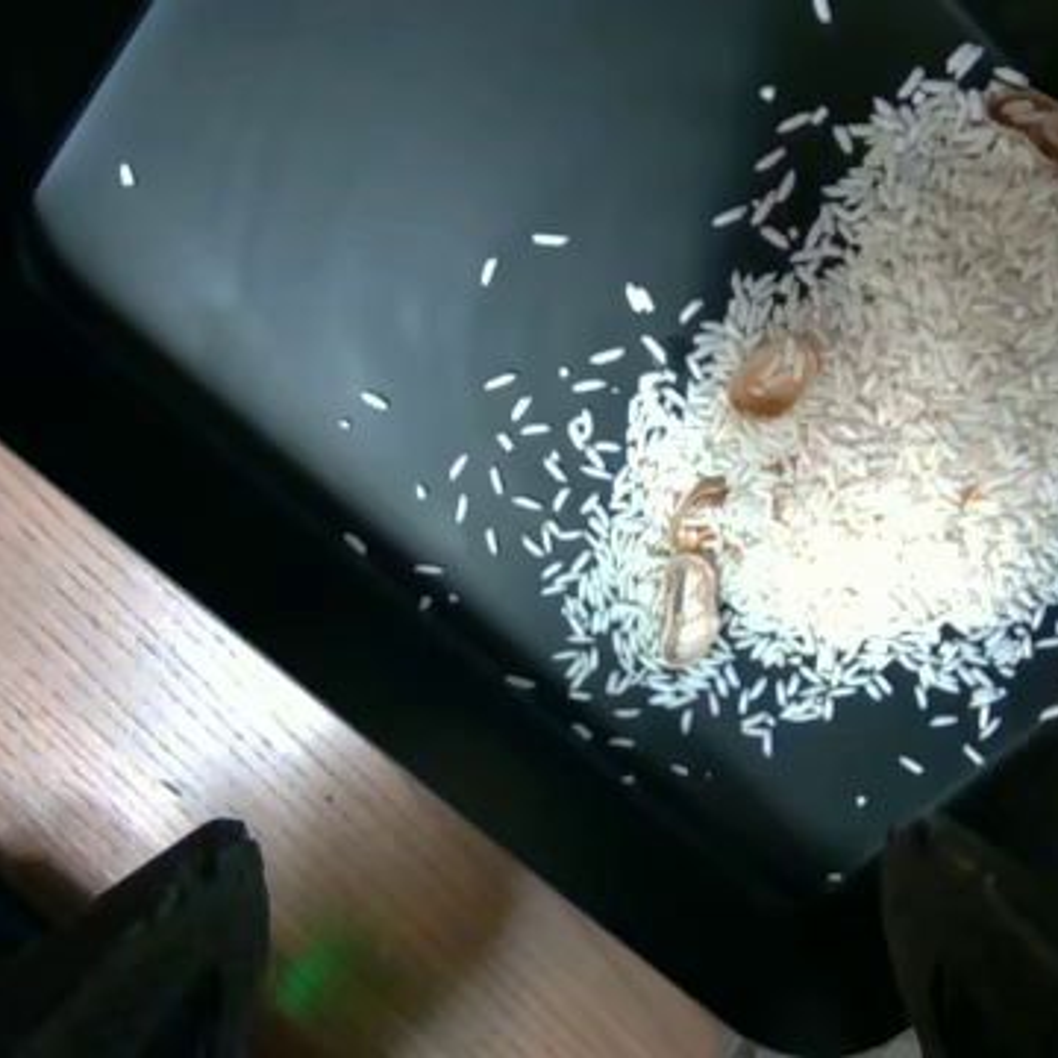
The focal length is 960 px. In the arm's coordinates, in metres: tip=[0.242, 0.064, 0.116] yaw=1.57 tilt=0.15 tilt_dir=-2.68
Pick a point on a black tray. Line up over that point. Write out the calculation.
Black tray: at (360, 142)
Spot straight below the gripper: (601, 510)
Offset right in the picture: about -0.050 m
Offset up in the picture: about 0.075 m
Picture right, in the arm's axes = (cos(yaw), sin(yaw)) = (cos(1.57), sin(1.57)) = (0.001, 1.000)
Picture up, in the arm's axes = (-sin(yaw), cos(yaw)) = (-1.000, 0.001)
Move = offset right * picture right + offset up * picture up = -0.050 * (0.001, 1.000) + 0.075 * (-1.000, 0.001) = (-0.075, -0.050) m
Goal = tip + move = (0.242, 0.064) + (-0.075, -0.050) = (0.167, 0.014) m
Length of the move = sqrt((-0.075)^2 + (-0.050)^2) = 0.090 m
Already lined up (within 0.02 m)? 0.090 >= 0.02, so no
